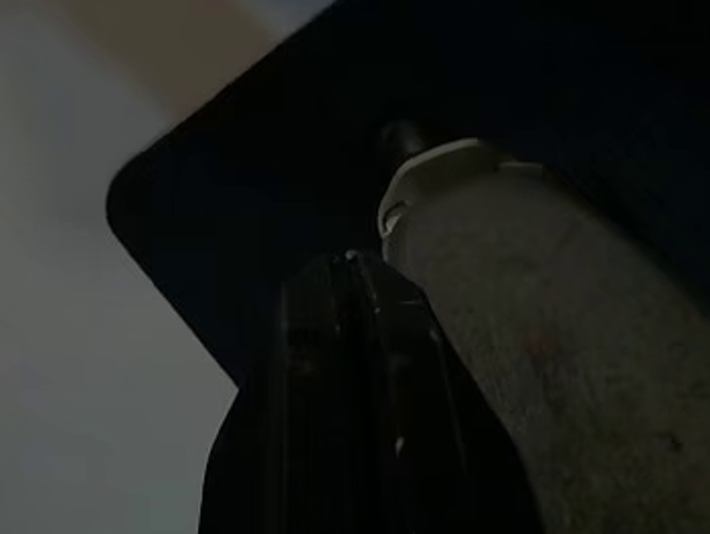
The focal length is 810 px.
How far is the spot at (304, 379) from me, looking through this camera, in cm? 7.7 centimetres
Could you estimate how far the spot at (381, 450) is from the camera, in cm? 7.2 centimetres
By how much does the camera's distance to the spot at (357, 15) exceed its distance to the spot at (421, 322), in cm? 47.9 centimetres
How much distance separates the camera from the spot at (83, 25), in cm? 54.7 centimetres
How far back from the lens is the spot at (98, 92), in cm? 56.2 centimetres
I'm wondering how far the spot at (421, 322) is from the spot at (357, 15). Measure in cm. 51.4 centimetres
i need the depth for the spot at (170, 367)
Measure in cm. 62.4 centimetres
